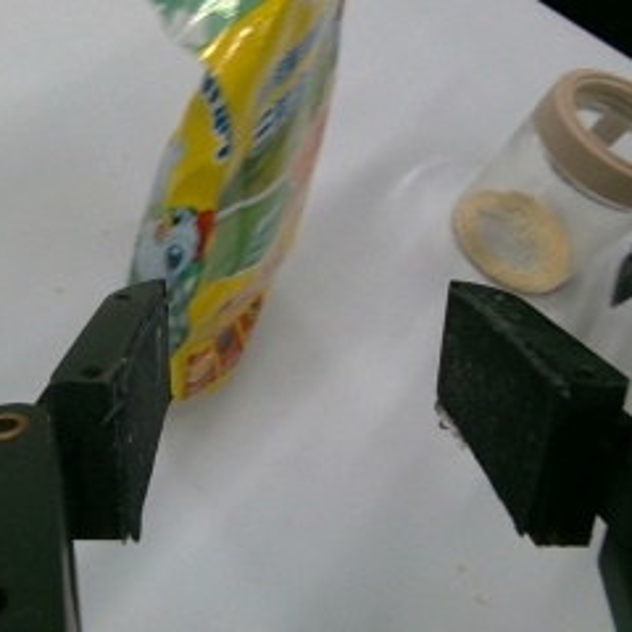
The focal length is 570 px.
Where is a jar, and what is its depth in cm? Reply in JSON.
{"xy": [596, 164], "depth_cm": 25.4}
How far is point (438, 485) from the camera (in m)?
0.261
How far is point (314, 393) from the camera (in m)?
0.268
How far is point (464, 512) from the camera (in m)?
0.258
